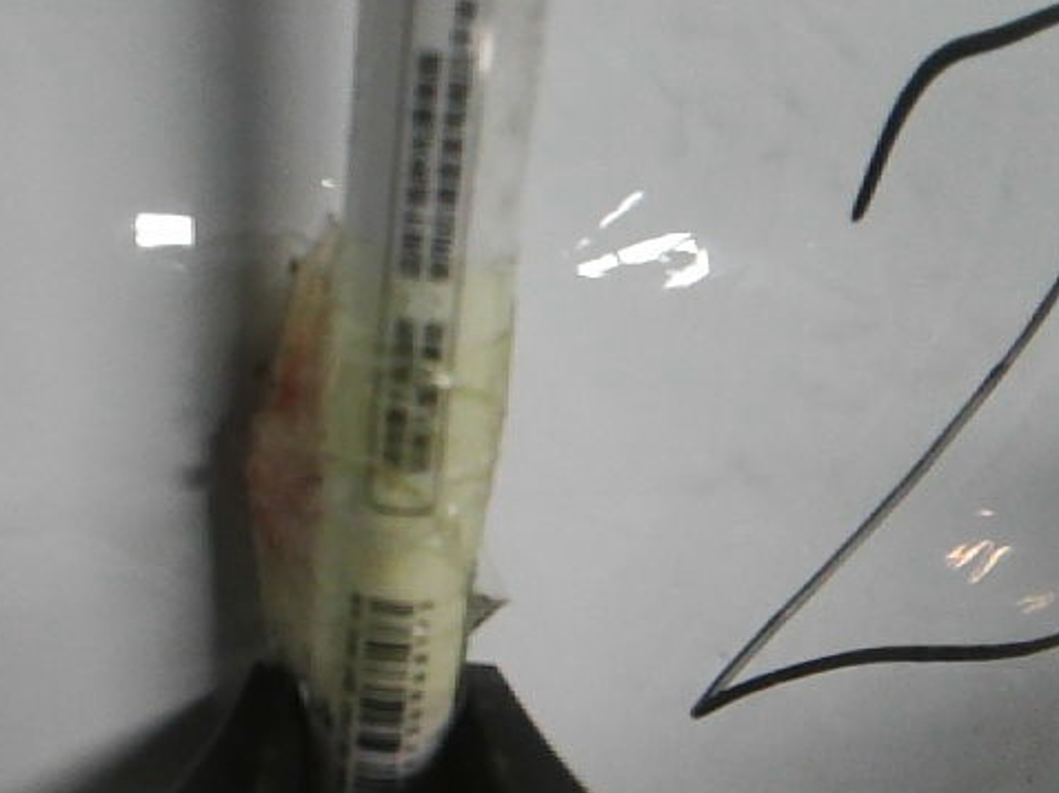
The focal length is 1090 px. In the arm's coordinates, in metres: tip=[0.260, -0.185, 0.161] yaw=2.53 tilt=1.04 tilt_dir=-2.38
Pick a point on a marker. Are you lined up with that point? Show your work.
Marker: at (411, 503)
Spot straight below the gripper: (374, 744)
Error right in the picture: about -0.011 m (measured in the arm's xy plane; from this camera angle, the point appears right of the landing spot)
Error up in the picture: about 0.004 m
Picture right, in the arm's axes = (cos(yaw), sin(yaw)) = (cos(2.53), sin(2.53)) = (-0.819, 0.574)
Picture up, in the arm's axes = (-sin(yaw), cos(yaw)) = (-0.574, -0.819)
Move = error right * picture right + error up * picture up = -0.011 * (-0.819, 0.574) + 0.004 * (-0.574, -0.819) = (0.007, -0.010) m
New position = tip + move = (0.260, -0.185) + (0.007, -0.010) = (0.267, -0.195) m
Distance to move = sqrt(0.007^2 + (-0.010)^2) = 0.012 m
Lined up (within 0.02 m)? 0.012 < 0.02, so yes
